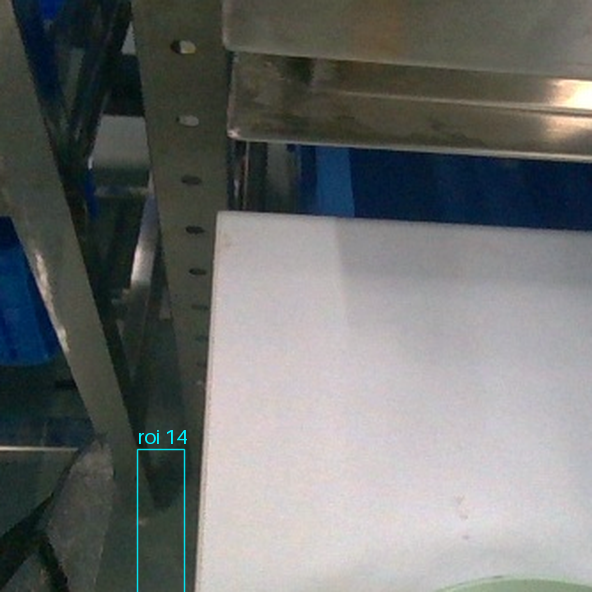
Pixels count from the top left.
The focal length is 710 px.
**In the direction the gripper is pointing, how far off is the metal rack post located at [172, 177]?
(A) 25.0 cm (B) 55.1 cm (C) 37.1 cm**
C

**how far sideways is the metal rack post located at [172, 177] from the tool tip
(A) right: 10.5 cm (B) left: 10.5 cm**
B

